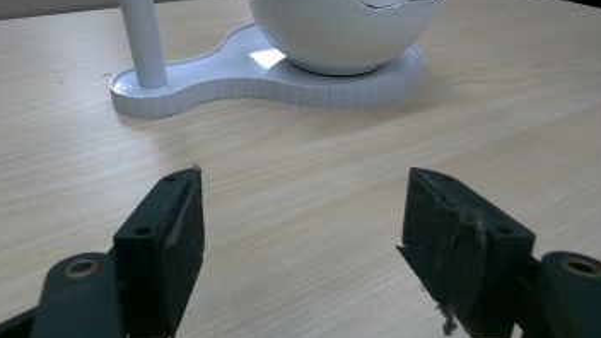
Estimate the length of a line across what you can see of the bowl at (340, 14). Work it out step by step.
Real size ~ 11.5 cm
Opposite edges: (255, 18), (431, 18)
Apparent size = 431 - 255 = 176 px
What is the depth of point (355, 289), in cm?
13.8
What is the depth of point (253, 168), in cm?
19.6
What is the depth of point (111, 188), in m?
0.178
